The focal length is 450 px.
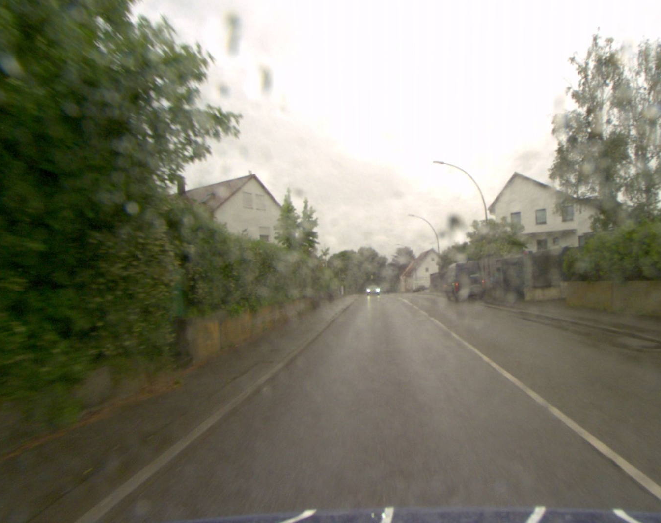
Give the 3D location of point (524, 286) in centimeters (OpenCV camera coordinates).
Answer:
(1116, 142, 2408)

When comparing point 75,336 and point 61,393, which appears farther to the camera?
point 75,336

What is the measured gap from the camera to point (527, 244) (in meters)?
32.9

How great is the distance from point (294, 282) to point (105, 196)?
13.0 metres

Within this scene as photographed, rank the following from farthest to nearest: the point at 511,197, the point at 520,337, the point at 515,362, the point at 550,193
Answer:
1. the point at 511,197
2. the point at 550,193
3. the point at 520,337
4. the point at 515,362

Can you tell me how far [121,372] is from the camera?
20.2ft

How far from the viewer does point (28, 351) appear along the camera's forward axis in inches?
192

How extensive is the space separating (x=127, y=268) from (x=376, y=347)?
6.44 m

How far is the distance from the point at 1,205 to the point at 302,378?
192 inches

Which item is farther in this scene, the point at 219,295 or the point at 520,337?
the point at 520,337

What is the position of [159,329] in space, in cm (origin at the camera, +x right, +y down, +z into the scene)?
(-240, 100, 685)

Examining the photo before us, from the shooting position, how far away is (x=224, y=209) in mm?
35270

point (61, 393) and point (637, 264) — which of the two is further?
point (637, 264)

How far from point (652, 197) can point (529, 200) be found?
17.4 metres

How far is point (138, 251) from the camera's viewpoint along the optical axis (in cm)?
602

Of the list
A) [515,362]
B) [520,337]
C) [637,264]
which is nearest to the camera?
[515,362]

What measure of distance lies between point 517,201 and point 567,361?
35.2 metres

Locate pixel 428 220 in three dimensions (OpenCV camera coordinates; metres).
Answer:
(12.71, -5.05, 55.31)

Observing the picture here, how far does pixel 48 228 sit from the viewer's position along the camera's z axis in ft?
15.9

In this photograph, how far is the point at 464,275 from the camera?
28.8 metres

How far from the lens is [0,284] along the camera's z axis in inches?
190

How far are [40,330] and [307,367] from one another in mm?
4851

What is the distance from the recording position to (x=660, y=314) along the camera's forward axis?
11161 mm
